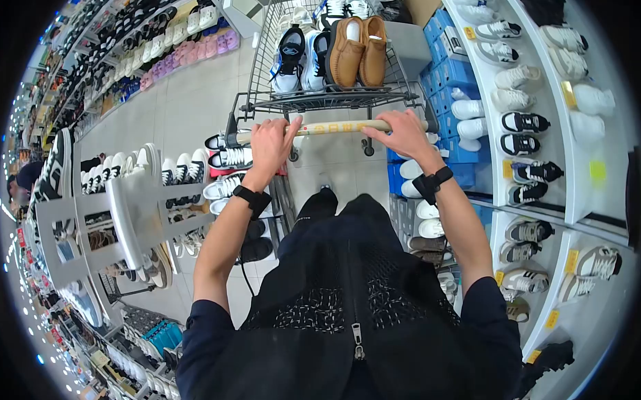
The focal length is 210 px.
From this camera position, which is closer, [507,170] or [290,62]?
[290,62]

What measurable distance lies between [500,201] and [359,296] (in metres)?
0.859

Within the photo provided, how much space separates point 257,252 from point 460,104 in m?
1.214

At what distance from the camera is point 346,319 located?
0.681 feet

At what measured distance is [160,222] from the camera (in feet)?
2.081

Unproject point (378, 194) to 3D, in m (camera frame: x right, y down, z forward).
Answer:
(0.411, -0.041, 1.469)

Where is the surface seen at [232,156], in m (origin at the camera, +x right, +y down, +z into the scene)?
(-0.400, -0.198, 0.887)

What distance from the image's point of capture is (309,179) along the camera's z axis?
145.1cm

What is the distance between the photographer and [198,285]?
297 millimetres

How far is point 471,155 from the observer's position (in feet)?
3.223

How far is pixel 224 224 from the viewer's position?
0.357m

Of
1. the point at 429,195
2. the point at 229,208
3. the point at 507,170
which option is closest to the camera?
the point at 229,208

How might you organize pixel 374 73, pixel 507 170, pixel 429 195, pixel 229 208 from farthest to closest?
pixel 507 170 > pixel 374 73 > pixel 429 195 > pixel 229 208

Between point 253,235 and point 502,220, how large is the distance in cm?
114.1

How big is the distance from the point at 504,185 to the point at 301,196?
1.236m

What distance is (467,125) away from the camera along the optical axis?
798 millimetres

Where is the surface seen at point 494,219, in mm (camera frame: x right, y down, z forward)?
(769, 88, 694)

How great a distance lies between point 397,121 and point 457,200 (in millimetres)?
201

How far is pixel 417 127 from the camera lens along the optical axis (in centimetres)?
39.8

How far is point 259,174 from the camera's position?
39.8 centimetres

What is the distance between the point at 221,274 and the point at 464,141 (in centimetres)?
123.2
